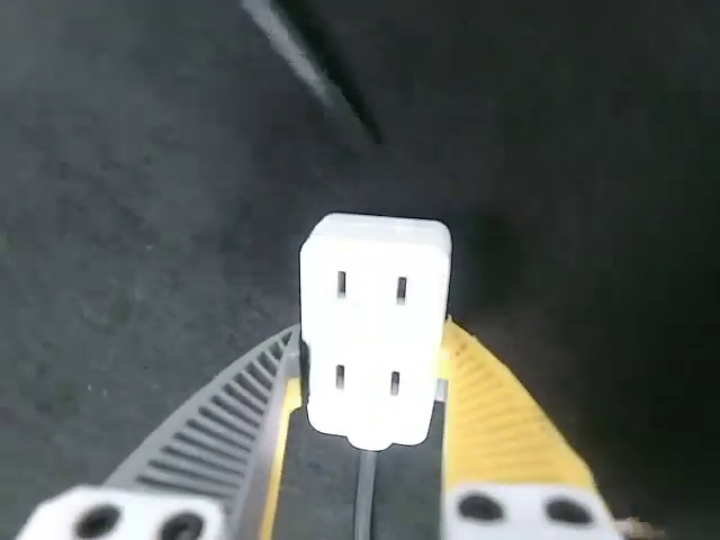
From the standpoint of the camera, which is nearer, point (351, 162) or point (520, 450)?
point (520, 450)

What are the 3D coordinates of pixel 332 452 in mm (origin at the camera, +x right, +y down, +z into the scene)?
(-5, 55, 148)

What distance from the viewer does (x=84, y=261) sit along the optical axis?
0.139m

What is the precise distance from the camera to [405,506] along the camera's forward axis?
0.150m

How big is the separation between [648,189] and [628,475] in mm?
77

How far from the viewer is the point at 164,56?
0.399ft

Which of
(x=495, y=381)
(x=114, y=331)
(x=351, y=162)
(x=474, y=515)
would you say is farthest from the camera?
(x=114, y=331)

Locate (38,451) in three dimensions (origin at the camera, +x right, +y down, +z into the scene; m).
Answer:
(-0.097, 0.059, 0.161)

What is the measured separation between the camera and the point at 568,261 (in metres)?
0.124

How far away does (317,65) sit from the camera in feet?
0.386

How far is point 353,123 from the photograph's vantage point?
12.1cm

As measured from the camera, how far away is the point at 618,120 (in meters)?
0.113

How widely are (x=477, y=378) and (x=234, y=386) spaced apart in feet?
0.161

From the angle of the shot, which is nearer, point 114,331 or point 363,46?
point 363,46

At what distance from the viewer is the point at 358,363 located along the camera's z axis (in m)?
0.114

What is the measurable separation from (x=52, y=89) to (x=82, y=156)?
0.057 ft

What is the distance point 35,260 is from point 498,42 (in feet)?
0.429
